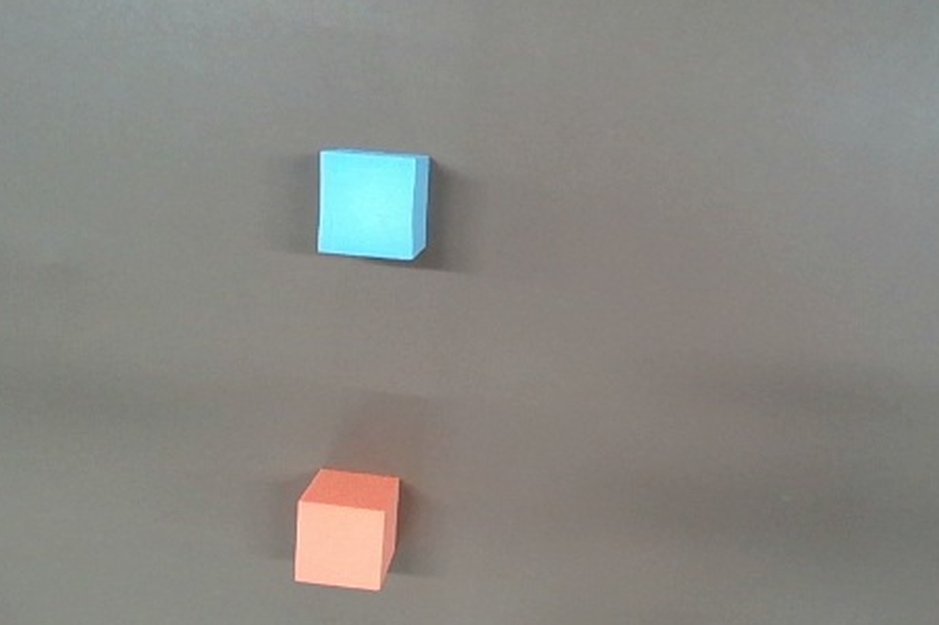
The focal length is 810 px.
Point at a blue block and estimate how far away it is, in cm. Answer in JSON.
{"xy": [372, 189], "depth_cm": 48.4}
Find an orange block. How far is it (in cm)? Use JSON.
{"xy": [350, 507], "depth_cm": 54.6}
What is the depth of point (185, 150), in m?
0.538
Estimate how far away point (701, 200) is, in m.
0.549
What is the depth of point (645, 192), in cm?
54.7
